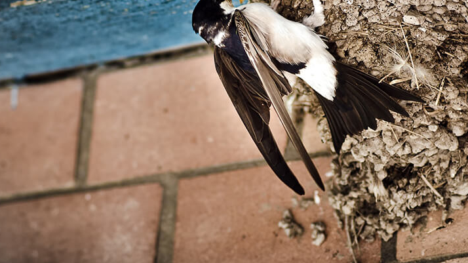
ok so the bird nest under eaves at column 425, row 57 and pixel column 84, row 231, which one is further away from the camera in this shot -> pixel column 84, row 231
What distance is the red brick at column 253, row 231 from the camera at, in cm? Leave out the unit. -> 91.0
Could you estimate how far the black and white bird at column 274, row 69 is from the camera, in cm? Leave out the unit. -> 83.1
